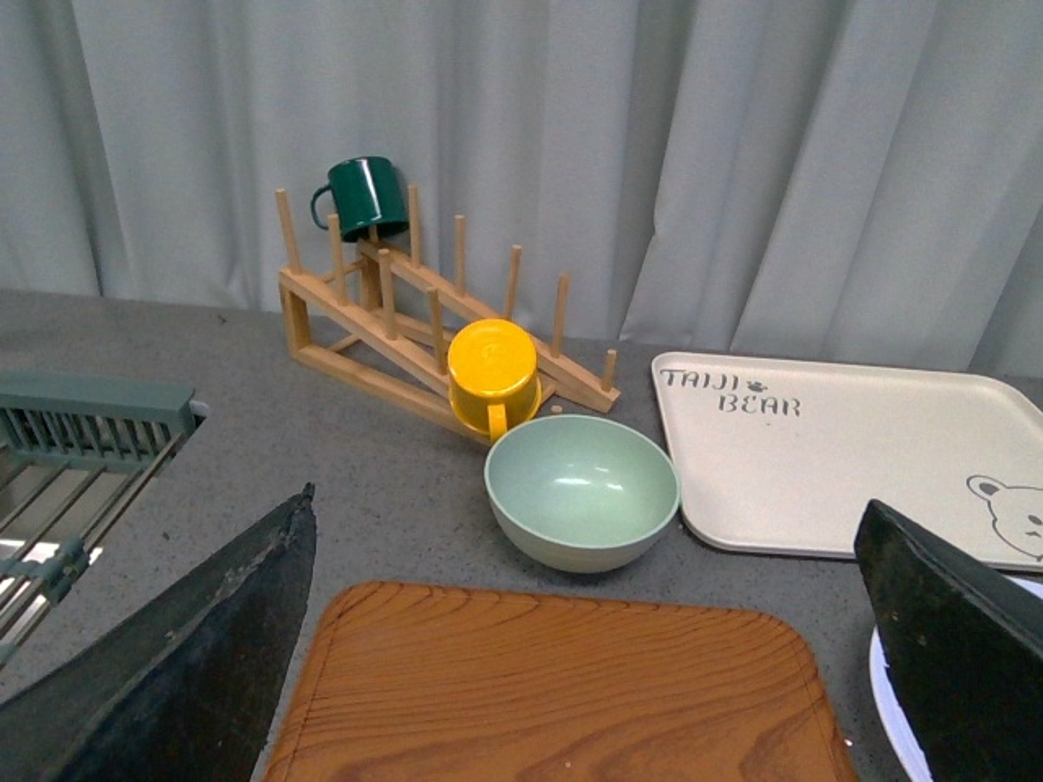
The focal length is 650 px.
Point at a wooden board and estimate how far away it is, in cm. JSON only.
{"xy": [554, 683], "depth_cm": 37.5}
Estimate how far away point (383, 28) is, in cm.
59.5
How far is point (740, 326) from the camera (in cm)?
71.7
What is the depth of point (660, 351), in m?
0.738
